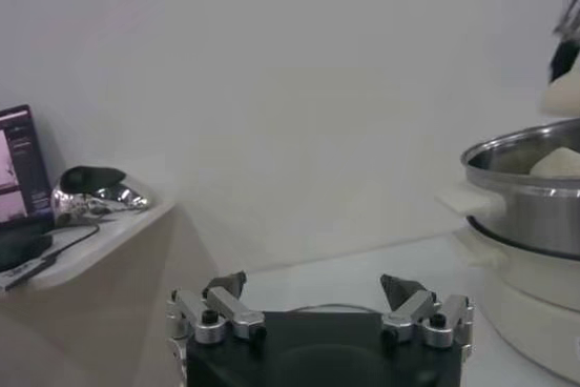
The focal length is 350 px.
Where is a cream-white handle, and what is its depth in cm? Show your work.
Position in the image: (465, 199)
Opposite edges: (436, 199), (502, 199)
Size in pixels = 502 - 436 = 66 px
Real size ≈ 6.8 cm
Depth = focal length * real size / size in pixels = 350 * 6.8 / 66 = 36.1 cm
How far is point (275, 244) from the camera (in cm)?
75.7
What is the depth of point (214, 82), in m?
0.68
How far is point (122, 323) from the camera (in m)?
0.83
